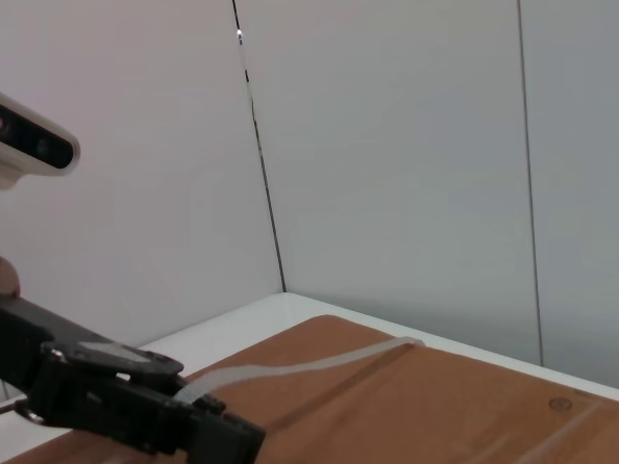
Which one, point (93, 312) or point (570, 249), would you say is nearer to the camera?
point (570, 249)

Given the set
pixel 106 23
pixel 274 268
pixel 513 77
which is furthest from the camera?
pixel 274 268

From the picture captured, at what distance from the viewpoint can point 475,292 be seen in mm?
712

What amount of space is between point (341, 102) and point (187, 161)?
0.232 meters

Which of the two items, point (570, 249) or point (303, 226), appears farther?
point (303, 226)

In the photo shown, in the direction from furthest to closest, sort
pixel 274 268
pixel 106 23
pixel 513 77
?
pixel 274 268 → pixel 106 23 → pixel 513 77

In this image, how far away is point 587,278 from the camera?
0.603m

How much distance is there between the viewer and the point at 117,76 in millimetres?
792

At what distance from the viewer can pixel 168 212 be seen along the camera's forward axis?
85.7 cm

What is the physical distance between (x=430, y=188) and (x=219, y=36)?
1.210 ft

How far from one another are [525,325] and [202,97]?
1.662ft

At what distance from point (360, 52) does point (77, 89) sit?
33.8 centimetres

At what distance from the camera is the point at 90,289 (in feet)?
2.669

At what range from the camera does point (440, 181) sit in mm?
701

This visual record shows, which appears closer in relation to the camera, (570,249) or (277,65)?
(570,249)

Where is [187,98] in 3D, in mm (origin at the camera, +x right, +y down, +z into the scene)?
(-163, -178, 850)

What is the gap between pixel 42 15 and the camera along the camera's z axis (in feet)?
2.402

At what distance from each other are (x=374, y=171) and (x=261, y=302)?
30.8 cm

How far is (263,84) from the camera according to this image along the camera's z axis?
87.6 centimetres

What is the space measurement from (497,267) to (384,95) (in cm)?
23.2

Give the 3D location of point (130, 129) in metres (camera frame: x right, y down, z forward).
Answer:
(-0.227, -0.130, 0.812)

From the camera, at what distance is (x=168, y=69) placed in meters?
0.829

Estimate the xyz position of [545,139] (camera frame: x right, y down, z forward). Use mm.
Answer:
(222, -87, 594)
